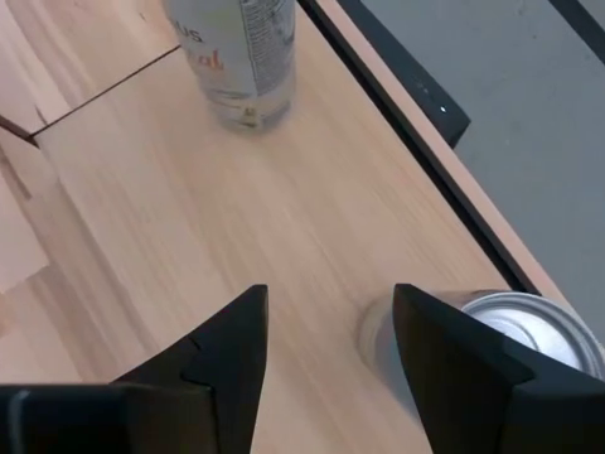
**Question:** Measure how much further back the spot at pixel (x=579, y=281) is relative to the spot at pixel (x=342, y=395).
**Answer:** About 858mm.

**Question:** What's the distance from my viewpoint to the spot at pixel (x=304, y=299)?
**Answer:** About 247mm.

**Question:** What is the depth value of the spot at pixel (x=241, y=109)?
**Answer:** About 226mm.

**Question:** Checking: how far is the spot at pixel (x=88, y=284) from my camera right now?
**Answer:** About 294mm.

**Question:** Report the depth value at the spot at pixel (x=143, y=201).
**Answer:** About 258mm.

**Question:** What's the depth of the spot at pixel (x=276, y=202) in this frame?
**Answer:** About 257mm.

